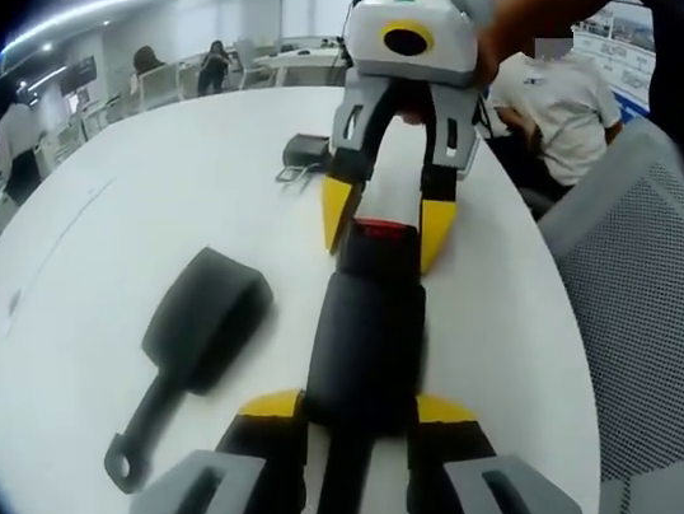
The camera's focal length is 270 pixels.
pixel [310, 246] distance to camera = 192 millimetres
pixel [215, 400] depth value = 115 millimetres
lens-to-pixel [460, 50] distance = 111 millimetres
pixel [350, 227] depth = 166 millimetres
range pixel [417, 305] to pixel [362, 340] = 34 millimetres
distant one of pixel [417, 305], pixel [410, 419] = Pixel [417, 305]
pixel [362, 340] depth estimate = 119 millimetres
